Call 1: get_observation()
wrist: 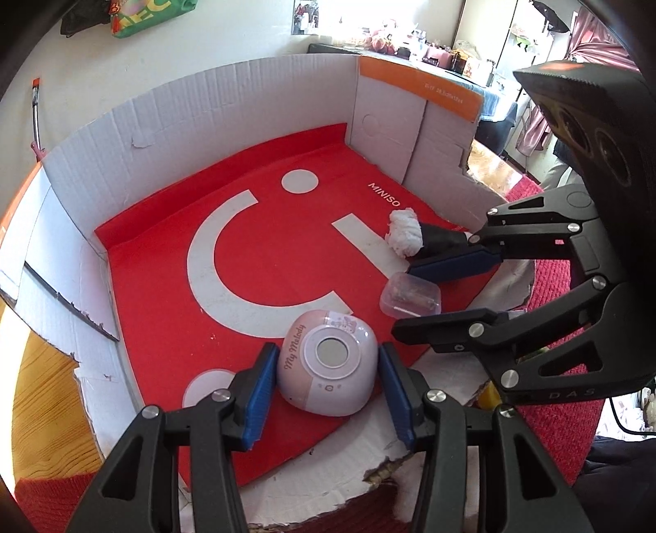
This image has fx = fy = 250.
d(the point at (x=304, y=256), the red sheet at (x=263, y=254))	3 centimeters
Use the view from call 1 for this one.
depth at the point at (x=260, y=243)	17 centimeters
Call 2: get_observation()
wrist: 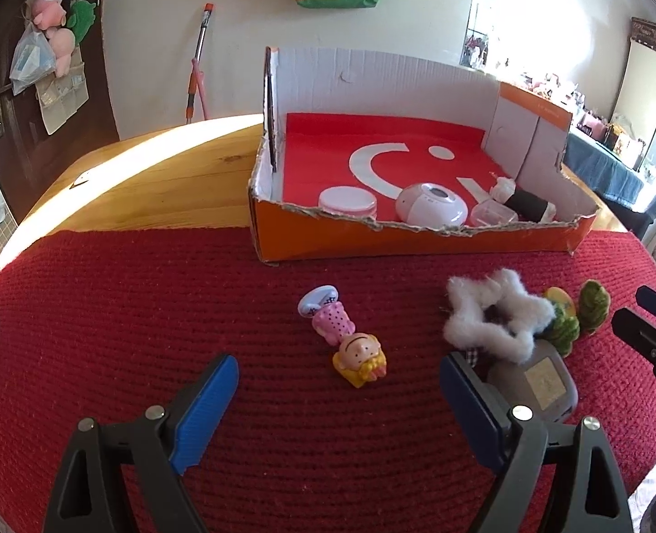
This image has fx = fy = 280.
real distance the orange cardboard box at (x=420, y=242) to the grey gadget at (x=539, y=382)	10 centimeters
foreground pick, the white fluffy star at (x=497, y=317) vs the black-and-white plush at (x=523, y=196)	The white fluffy star
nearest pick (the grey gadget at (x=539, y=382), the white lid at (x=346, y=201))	The grey gadget
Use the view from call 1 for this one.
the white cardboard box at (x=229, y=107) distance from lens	15 centimeters
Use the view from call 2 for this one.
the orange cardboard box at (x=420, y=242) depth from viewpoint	15 centimeters
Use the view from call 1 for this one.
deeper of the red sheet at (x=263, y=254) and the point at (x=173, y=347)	The red sheet at (x=263, y=254)
